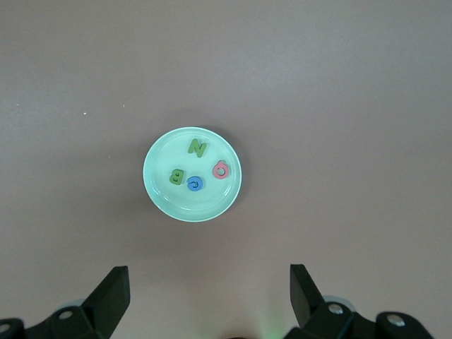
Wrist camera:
* **estimated width of the green plate seen at (x=192, y=169) (centimeters):** 20
* **the green plate seen at (x=192, y=169) depth (from camera) (centimeters):** 57
